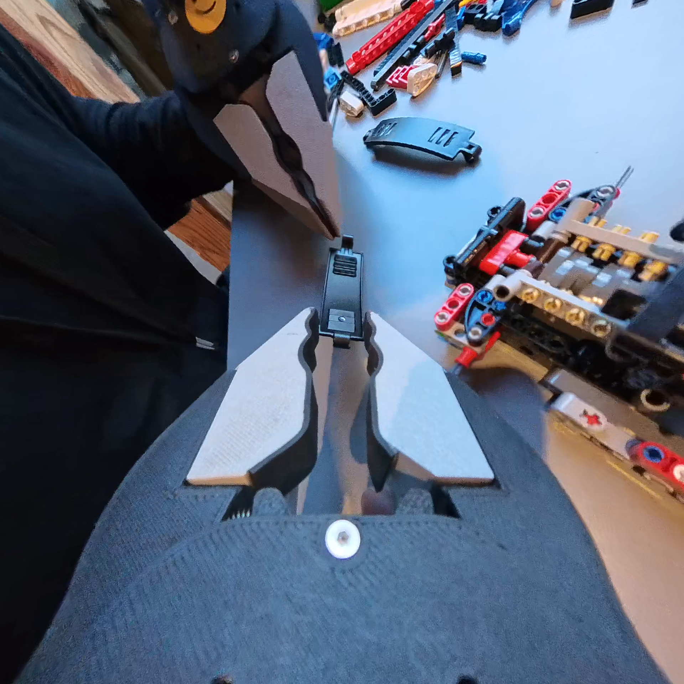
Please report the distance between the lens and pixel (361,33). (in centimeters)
32.2 centimeters.
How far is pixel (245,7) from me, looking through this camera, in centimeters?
16.0 centimeters.
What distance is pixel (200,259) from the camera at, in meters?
1.522 meters.
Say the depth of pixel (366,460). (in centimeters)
15.0 centimeters.
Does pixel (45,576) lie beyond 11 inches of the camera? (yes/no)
No.
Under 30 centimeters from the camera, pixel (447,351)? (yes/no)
Yes.
